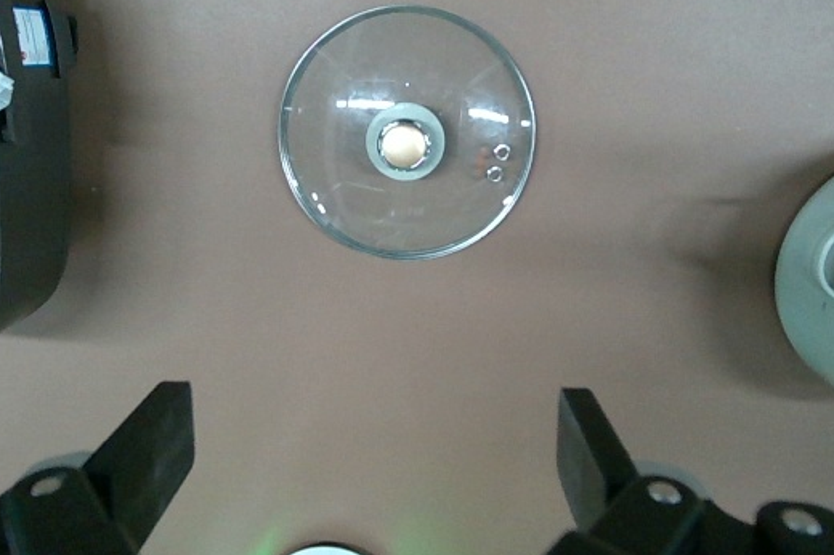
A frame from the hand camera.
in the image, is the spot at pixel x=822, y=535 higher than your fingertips no
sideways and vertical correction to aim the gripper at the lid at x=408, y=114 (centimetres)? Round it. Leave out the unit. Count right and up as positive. 0, 9
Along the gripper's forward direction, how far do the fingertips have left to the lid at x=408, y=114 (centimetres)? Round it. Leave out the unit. 39
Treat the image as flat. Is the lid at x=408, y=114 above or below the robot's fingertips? above
